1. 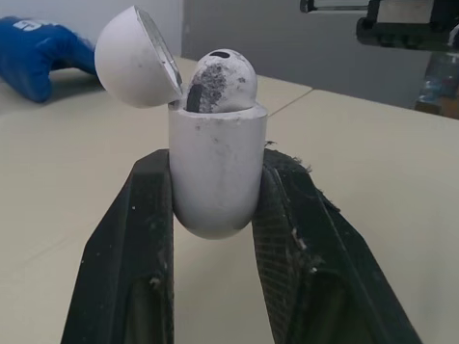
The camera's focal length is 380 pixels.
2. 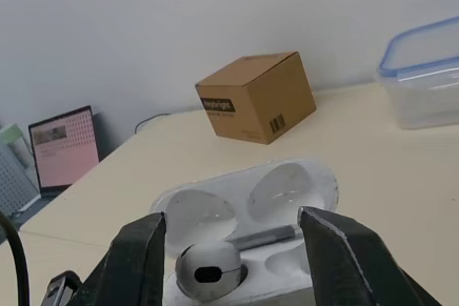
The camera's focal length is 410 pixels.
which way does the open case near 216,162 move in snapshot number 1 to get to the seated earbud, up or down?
up
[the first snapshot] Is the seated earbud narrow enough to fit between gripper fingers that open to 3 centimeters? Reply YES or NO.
YES
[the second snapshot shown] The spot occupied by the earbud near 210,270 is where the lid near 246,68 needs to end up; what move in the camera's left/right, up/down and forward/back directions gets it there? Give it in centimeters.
left by 6.4 centimeters, down by 18.9 centimeters, back by 48.9 centimeters
